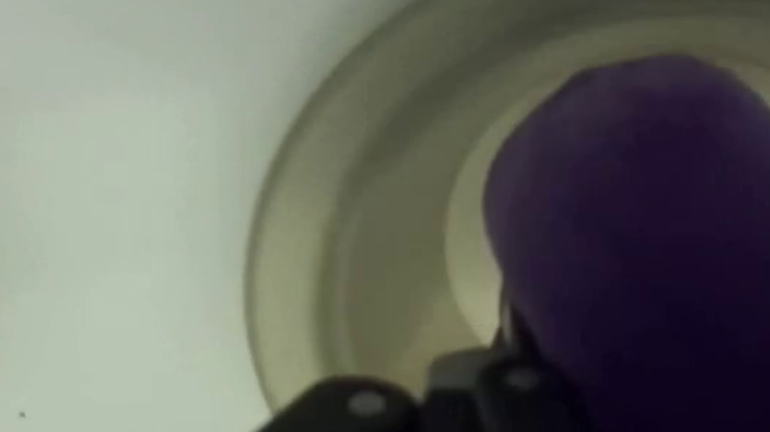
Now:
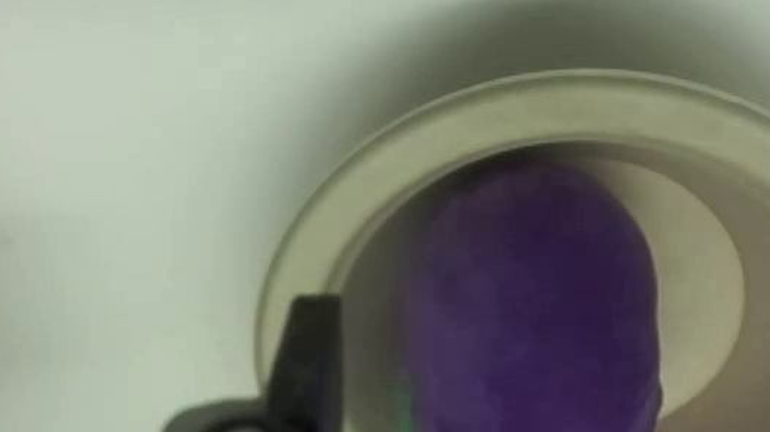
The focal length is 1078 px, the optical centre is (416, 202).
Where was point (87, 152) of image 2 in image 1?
[33, 7]
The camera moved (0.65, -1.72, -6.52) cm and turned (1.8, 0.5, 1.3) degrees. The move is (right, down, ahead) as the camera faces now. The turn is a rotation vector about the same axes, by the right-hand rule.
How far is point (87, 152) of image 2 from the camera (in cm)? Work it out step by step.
Same point in image 1: (33, 7)
Lens distortion: small
Without the rotation = (33, 7) rotated by (-1.8, -0.5, -1.3) degrees = (20, 50)
Parallax in y = 50 - 152 = -102 px
Pixels from centre = 50 - 202 = -152 px
Depth = (focal length × move down - pixels from centre × move ahead) / parallax = (1078 × (-1.72) - (-152) × (-6.52)) / (-102) = (-1854.16 - 991.04) / (-102) = -2845.2 / (-102) = 27.9 cm
